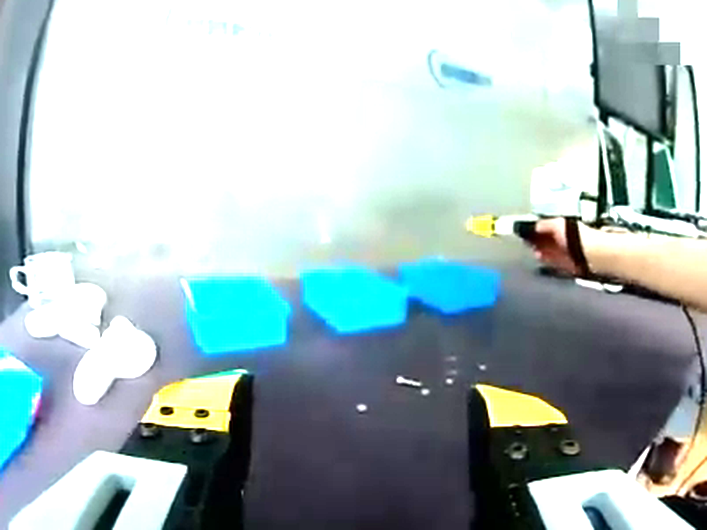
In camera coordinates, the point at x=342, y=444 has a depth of 28.4 cm.
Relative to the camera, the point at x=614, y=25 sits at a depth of 70.0 cm.
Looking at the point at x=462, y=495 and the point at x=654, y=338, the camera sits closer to the point at x=462, y=495.
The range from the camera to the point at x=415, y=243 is 93.5 cm.
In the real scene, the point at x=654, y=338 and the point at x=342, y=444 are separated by 51.9 cm, point to point.
